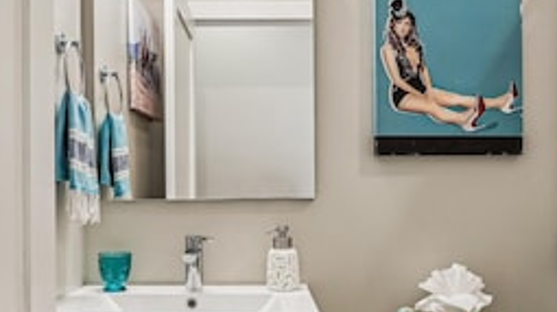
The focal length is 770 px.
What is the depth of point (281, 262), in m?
2.074
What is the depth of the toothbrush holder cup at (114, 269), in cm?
207.0
